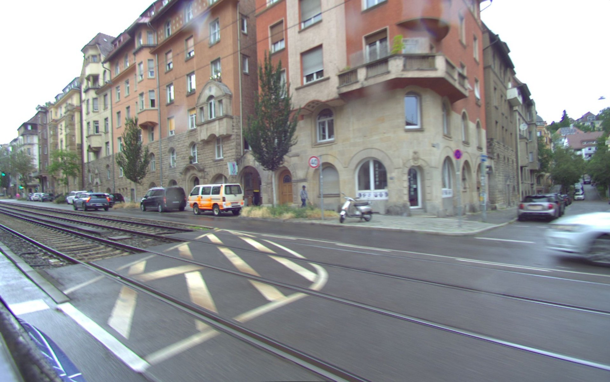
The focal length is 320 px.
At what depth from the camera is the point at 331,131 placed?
75.9 feet

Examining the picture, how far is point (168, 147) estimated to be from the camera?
3289 cm

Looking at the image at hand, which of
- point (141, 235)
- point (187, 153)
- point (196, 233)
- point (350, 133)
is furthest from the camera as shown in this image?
point (187, 153)

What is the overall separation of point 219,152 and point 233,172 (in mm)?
4043

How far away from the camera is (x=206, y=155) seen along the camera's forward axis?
28.2m

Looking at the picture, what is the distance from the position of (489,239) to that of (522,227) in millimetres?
4930

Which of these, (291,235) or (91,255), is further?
(291,235)

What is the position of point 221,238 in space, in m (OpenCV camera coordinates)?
(-2.37, 1.43, 9.56)

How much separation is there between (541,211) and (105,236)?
20.6 m

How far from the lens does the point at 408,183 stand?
651 inches

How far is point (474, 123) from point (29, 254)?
26.6m

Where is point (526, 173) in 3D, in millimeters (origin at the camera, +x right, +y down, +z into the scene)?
(34390, -2387, 48234)

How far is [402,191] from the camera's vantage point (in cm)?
1646

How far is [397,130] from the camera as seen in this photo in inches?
650

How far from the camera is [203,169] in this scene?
93.5 ft

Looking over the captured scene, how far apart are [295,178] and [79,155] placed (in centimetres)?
4997

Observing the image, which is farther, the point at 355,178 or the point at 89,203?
the point at 89,203

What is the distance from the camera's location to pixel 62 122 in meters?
60.1

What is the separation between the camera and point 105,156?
45.2m

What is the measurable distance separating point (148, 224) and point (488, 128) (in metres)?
29.6

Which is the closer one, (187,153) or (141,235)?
(141,235)

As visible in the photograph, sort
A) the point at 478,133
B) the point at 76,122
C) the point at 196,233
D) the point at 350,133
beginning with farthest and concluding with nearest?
the point at 76,122
the point at 478,133
the point at 350,133
the point at 196,233

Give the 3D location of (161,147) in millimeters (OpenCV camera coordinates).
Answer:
(-14780, -4370, 33827)
